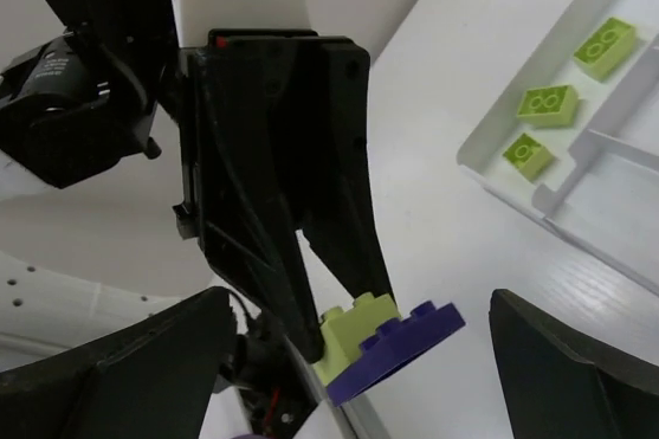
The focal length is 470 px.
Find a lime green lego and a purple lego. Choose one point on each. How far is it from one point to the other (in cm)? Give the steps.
Lime green lego: pixel (608, 46), depth: about 41.5 cm
Purple lego: pixel (398, 342), depth: about 15.0 cm
Difference across the image: about 28.9 cm
Depth difference = 41.5 - 15.0 = 26.5 cm
Distance = sqrt(difference across the image^2 + depth difference^2) = sqrt(28.9^2 + 26.5^2) = 39.2 cm
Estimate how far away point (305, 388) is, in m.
0.542
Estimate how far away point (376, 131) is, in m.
0.670
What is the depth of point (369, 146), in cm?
66.8
